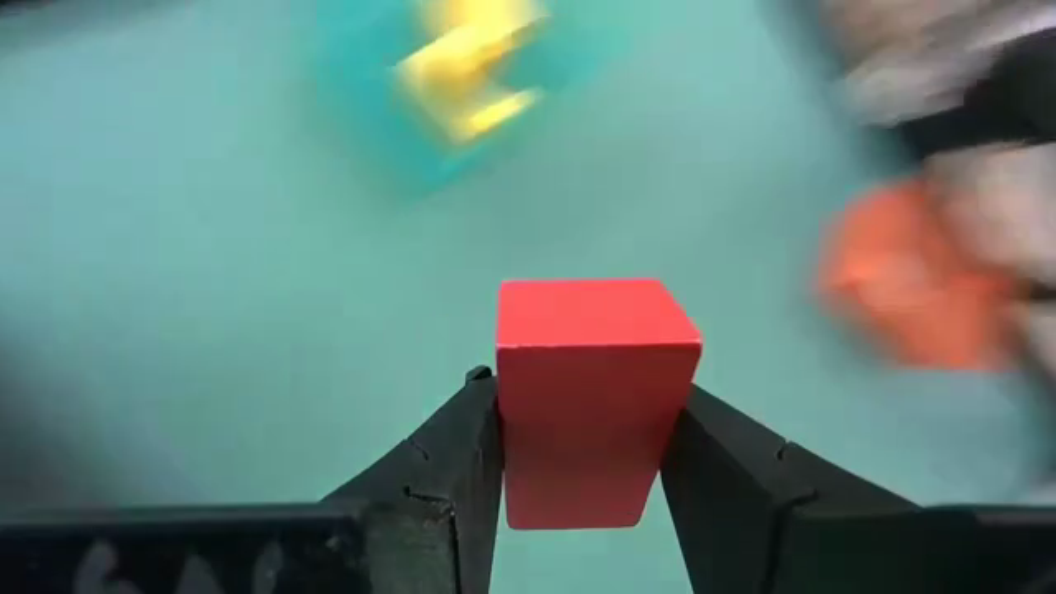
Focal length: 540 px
> the red block at 599,337, width
Measure in centimeters. A rough figure will do.
3
> What's the camera depth reading for the red block at 599,337 (centimeters)? A rough figure will do.
8
